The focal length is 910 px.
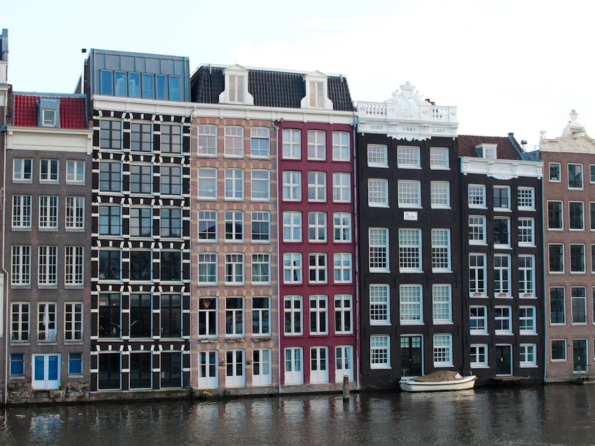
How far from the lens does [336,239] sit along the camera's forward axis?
61.2 m

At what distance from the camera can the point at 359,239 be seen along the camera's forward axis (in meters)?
61.2

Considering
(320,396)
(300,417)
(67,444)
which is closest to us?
(67,444)

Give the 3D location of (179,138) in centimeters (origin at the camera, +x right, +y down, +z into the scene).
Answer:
(-753, -539, 5785)

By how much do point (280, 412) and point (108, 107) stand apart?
21.6m

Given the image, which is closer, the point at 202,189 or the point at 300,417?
the point at 300,417

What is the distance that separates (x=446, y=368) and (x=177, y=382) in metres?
18.8

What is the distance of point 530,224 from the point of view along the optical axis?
66307mm

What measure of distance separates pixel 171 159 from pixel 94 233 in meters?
6.82

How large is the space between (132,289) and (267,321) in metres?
9.11

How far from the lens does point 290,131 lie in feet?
199

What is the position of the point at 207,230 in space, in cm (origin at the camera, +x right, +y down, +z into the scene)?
(-577, 47, 5820)

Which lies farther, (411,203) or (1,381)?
(411,203)

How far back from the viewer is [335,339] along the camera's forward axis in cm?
6007

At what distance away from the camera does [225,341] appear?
57610 mm

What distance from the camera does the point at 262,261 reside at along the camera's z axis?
2336 inches

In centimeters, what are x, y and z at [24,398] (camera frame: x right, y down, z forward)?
(-1582, 1016, 5239)

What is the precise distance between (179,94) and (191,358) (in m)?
17.0

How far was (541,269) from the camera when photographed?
6581 centimetres

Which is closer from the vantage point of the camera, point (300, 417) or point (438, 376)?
point (300, 417)

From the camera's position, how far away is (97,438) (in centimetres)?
4203

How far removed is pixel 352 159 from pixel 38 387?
82.4ft

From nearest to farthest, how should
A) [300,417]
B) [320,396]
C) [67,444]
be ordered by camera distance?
[67,444] → [300,417] → [320,396]
